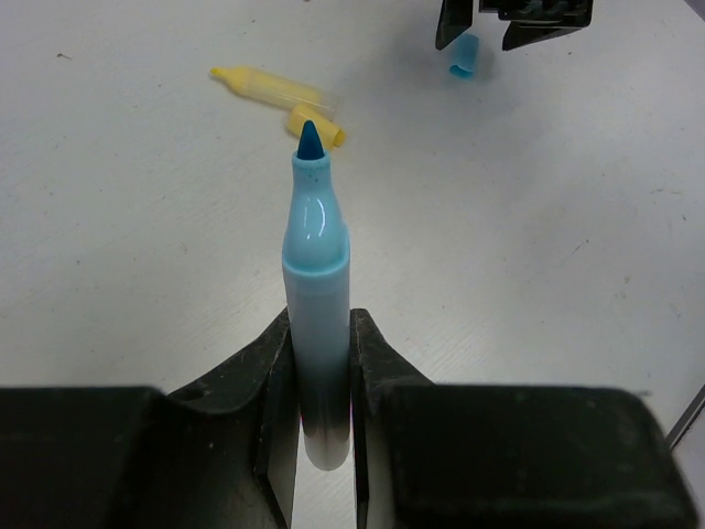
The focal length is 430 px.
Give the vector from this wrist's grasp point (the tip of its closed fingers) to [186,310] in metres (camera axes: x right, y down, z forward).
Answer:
(-0.103, 0.012, 0.148)

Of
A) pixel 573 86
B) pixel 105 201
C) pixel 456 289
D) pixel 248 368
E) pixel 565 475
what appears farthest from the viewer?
pixel 573 86

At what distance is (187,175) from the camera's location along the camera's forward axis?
1.055 feet

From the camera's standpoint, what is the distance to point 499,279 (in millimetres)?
351

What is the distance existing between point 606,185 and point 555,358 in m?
0.18

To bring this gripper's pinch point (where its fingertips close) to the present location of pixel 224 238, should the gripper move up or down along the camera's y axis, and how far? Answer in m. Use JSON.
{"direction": "up", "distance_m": 0.039}

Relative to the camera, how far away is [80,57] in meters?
0.33

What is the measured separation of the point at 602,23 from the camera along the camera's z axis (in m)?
0.45

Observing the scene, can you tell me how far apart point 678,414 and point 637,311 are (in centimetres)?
8.8

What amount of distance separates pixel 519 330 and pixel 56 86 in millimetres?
400

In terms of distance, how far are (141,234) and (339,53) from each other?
0.23 metres

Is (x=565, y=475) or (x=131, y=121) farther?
(x=131, y=121)

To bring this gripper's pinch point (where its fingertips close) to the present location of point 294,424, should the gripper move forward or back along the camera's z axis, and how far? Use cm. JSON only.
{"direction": "back", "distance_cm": 4.4}

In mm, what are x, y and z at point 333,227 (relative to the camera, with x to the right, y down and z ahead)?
(-2, -8, 87)

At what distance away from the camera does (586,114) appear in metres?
0.42

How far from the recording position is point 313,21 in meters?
0.38

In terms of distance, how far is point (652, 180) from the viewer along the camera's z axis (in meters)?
0.41

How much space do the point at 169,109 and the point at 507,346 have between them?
0.32 metres

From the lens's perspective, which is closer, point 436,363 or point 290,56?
point 436,363

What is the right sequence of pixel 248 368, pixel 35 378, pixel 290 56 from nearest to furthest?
pixel 248 368
pixel 35 378
pixel 290 56

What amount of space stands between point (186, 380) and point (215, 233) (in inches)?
4.13

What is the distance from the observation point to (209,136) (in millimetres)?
333

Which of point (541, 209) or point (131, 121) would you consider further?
point (541, 209)

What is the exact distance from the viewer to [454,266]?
1.136 feet

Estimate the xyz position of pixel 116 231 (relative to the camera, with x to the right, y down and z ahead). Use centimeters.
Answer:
(-16.0, -2.6, 30.1)

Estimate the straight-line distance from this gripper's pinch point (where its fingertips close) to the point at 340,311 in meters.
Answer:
0.05

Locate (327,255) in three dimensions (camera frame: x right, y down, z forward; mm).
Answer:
(-3, -3, 87)
